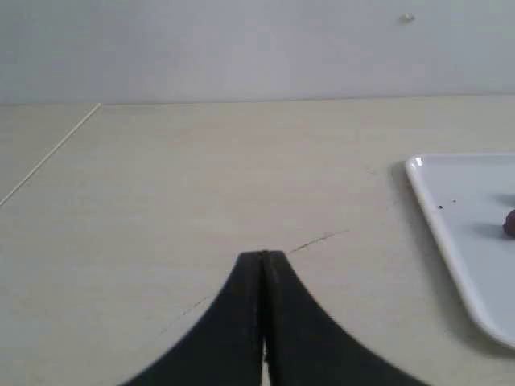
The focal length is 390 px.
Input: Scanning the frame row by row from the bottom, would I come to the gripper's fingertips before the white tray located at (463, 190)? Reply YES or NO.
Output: YES
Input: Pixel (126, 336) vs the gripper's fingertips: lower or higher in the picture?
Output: lower
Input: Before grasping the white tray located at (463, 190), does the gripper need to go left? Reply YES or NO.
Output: NO
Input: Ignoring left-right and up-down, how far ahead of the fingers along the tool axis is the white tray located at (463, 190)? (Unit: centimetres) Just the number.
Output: 29.6
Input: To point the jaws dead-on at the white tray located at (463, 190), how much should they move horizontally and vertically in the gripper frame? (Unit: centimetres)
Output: right: 22.2, down: 9.5
